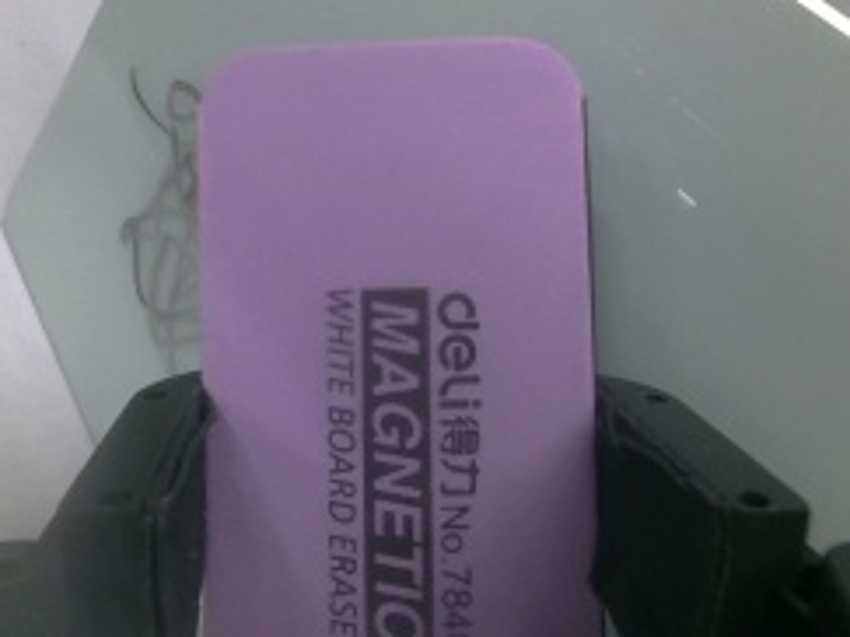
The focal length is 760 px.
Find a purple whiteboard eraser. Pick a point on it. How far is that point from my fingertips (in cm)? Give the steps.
Where the fingertips would meet: pixel (387, 428), depth: about 11.2 cm
Purple whiteboard eraser: pixel (404, 614), depth: about 8.3 cm
Ahead = object depth - fingertip depth = 8.3 - 11.2 = -2.9 cm
Right of the fingertips: about -0.1 cm
Down from the fingertips: about 1.8 cm
Distance = sqrt(ahead^2 + right^2 + down^2) = sqrt((-2.9)^2 + (-0.1)^2 + 1.8^2) = 3.4 cm
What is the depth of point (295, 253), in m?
0.086
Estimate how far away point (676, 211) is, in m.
0.107
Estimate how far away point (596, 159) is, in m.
0.114
